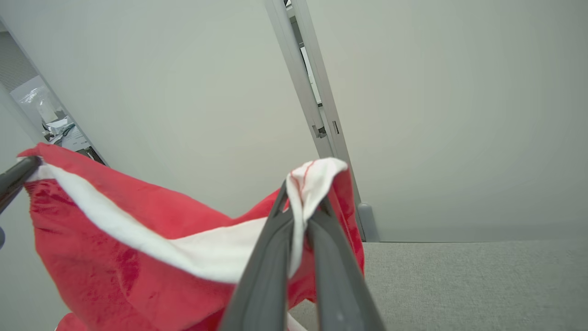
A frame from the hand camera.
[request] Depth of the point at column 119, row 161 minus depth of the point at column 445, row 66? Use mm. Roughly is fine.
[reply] 501
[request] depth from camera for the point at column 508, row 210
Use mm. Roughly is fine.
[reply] 513
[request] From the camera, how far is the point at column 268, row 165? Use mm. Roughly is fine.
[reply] 687
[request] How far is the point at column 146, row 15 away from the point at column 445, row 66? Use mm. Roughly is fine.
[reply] 720
